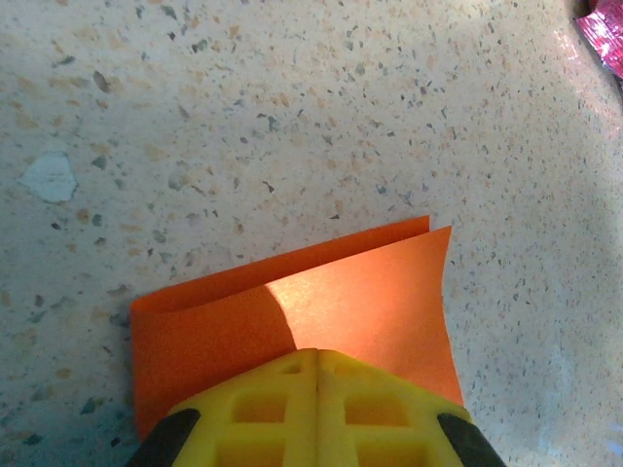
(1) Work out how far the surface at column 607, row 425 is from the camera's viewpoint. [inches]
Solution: Approx. 9.1 in
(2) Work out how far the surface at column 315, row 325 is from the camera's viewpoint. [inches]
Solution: Approx. 3.7 in
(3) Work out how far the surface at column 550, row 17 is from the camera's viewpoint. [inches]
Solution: Approx. 7.5 in
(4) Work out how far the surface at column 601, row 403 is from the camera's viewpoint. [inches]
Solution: Approx. 8.9 in
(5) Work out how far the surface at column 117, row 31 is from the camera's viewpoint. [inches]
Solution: Approx. 2.8 in
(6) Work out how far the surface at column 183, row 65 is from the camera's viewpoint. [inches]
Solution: Approx. 3.1 in
